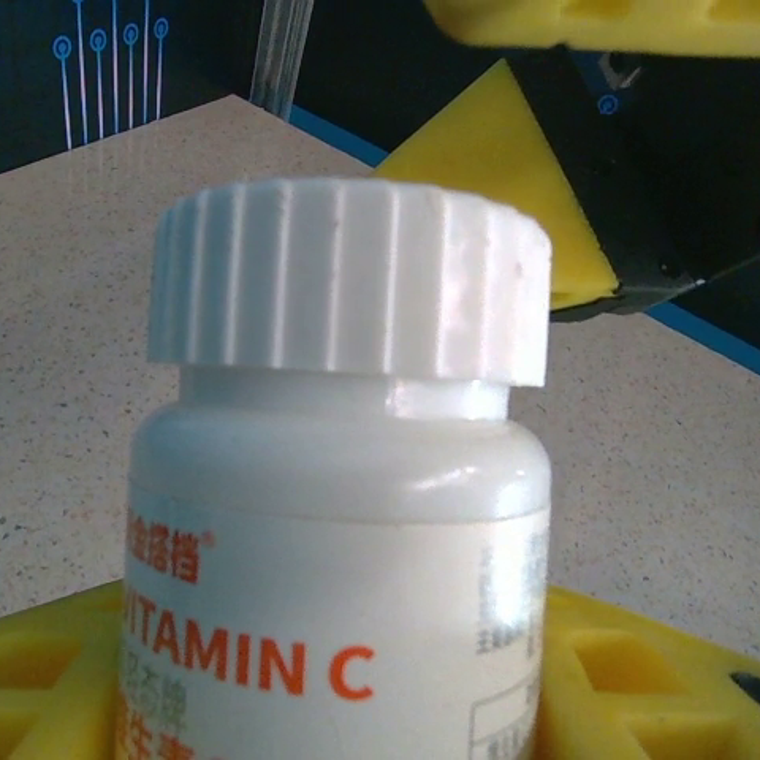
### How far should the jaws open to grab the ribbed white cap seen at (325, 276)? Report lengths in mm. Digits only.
15

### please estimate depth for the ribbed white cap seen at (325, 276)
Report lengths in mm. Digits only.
46

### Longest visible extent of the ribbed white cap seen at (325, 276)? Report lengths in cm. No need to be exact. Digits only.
4

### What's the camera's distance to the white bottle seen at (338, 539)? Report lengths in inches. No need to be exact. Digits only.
2

